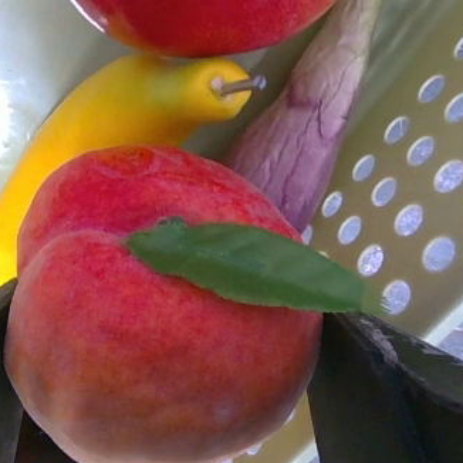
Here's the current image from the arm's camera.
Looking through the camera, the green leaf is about 9 centimetres away.
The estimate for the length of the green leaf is 4 centimetres.
